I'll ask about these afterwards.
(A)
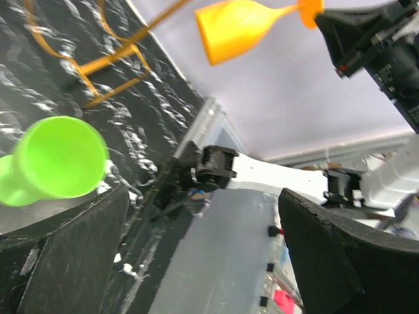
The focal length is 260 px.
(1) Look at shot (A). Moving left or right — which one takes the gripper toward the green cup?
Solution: left
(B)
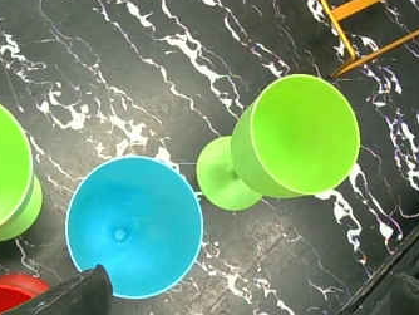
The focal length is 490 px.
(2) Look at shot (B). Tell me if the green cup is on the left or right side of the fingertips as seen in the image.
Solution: right
